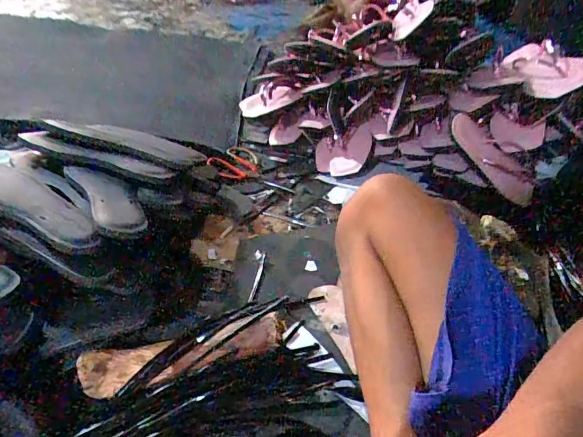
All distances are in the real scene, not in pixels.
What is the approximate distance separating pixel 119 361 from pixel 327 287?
0.326 meters

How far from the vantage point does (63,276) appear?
524mm

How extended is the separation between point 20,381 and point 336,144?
0.738 m

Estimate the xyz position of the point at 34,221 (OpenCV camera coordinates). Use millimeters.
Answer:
(-340, 5, 539)

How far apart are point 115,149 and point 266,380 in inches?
16.90

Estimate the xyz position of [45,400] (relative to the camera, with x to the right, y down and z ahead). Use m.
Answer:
(-0.298, 0.220, 0.494)

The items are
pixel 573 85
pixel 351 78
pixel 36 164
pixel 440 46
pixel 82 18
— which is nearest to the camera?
pixel 36 164

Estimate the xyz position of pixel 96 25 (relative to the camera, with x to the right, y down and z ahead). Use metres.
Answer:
(-0.645, -0.638, 1.355)

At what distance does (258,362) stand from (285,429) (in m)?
0.089

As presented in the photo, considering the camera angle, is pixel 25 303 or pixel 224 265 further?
pixel 224 265

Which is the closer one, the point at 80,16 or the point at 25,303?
the point at 25,303

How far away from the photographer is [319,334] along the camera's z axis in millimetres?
615

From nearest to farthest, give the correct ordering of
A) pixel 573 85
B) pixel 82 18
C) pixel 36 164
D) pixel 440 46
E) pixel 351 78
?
1. pixel 36 164
2. pixel 573 85
3. pixel 440 46
4. pixel 351 78
5. pixel 82 18

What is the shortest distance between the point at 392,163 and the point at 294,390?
23.68 inches

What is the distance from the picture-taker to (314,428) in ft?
1.752

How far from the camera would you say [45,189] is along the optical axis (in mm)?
594

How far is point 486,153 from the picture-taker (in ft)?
2.658

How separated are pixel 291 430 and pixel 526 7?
87.3 centimetres

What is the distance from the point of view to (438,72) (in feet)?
2.845

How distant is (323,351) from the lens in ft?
1.964

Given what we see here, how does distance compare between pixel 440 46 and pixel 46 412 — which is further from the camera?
pixel 440 46

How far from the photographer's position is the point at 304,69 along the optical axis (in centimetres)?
102.5

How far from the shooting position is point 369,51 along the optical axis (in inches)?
32.97
